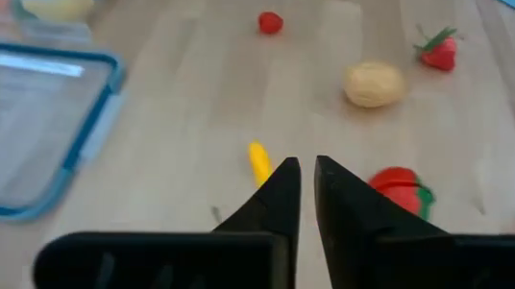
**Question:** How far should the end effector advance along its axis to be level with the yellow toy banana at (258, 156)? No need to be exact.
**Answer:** Approximately 13 centimetres

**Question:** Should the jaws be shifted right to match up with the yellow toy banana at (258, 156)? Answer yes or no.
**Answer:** No

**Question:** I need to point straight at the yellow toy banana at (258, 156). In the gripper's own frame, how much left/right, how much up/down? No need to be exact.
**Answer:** 2 centimetres left, 6 centimetres down

